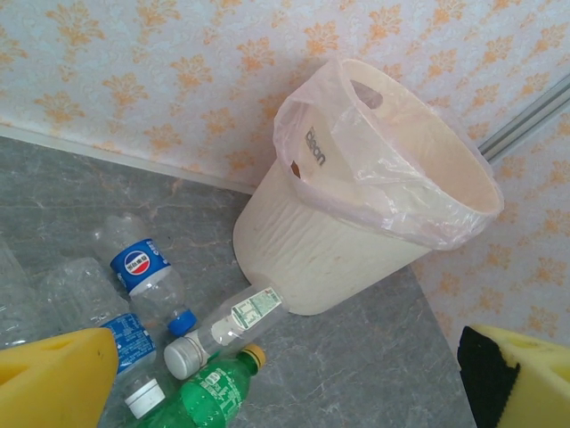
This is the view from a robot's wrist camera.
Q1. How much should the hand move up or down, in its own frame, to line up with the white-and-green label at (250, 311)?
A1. down 9in

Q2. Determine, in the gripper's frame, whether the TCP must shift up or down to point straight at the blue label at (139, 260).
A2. down

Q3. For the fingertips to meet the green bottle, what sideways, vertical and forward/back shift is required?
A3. left 3in, down 9in and forward 6in

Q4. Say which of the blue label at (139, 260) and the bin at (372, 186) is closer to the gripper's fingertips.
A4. the bin

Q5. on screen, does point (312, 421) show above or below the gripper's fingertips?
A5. below

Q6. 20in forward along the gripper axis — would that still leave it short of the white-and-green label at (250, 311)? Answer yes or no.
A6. no

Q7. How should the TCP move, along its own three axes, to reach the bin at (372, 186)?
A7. right 3in, down 2in and forward 10in

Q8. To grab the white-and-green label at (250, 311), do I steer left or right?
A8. left

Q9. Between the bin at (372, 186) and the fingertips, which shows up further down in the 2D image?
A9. the fingertips

